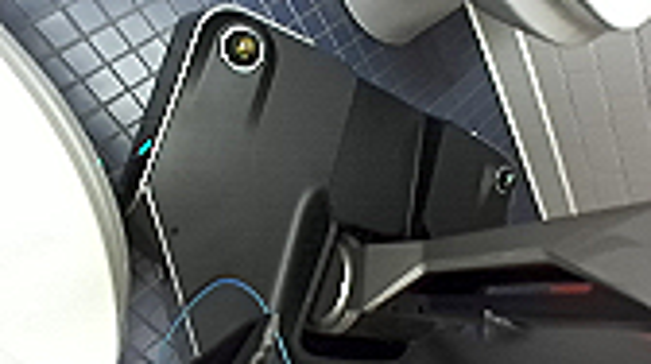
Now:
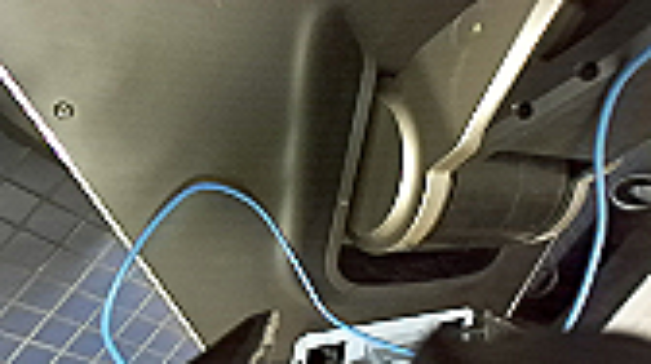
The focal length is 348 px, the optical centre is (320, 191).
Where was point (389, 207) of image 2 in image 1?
[331, 305]
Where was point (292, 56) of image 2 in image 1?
[293, 213]
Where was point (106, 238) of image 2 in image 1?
hidden
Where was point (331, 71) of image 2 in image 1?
[313, 225]
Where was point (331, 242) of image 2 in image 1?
[298, 322]
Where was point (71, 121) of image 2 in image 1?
[177, 236]
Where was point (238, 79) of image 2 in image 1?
[263, 222]
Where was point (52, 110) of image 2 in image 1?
[171, 229]
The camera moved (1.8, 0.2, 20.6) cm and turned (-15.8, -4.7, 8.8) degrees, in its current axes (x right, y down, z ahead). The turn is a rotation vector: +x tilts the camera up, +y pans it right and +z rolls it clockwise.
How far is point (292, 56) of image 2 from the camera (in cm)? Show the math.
Match in image 1: (293, 213)
Lens distortion: small
With the camera's turn undone = (293, 213) rotated by (15.8, 4.7, -8.8) degrees = (318, 118)
Shift in y = 118 - 56 = 62 px
Pixels from centre = 118 - 191 = -73 px
Depth = (focal length × move down - pixels from centre × move ahead) / shift = (348 × 0.2 - (-73) × 20.6) / 62 = (69.6 - (-1503.8)) / 62 = 1573.4 / 62 = 25.4 cm
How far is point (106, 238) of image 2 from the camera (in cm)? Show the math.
Match in image 1: hidden, so can't triangulate
Depth ≈ 51.4 cm
